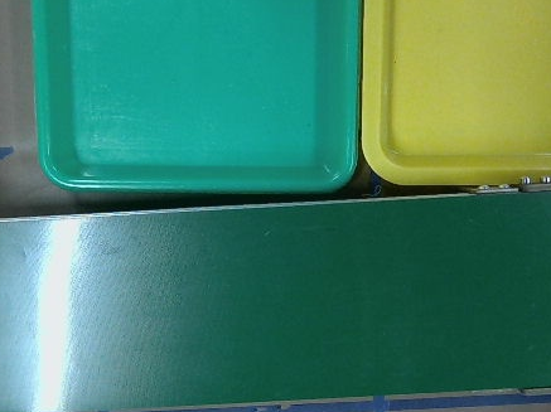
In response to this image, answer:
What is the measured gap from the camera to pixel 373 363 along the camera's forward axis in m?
0.43

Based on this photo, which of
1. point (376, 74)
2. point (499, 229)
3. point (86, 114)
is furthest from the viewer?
point (86, 114)

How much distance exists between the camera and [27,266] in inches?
17.04

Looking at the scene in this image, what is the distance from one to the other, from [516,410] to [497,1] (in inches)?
13.68

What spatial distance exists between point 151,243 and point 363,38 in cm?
22.3

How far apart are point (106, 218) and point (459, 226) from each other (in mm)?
257

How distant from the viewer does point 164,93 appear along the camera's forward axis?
483 mm

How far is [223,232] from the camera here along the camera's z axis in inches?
16.87

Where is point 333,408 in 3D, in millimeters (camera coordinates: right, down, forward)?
(51, 179, 508)

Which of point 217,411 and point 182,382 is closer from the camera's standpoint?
point 182,382

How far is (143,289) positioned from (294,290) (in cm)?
11.2

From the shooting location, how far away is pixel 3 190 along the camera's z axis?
49.5 cm

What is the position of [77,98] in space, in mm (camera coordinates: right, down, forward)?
(-160, -87, 483)

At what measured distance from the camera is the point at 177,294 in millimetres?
434

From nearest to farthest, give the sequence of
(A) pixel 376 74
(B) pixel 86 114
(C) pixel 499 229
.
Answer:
(C) pixel 499 229 < (A) pixel 376 74 < (B) pixel 86 114

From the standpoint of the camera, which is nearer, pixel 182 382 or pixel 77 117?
pixel 182 382

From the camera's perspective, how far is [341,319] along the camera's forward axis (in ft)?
1.42

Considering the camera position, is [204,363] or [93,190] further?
[93,190]

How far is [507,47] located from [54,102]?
36.4cm

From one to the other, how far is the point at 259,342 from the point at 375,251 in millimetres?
110

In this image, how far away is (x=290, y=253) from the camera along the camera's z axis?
429 millimetres

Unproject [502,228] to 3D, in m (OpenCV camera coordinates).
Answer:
(0.165, 0.017, 0.425)

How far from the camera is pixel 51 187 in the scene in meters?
0.49
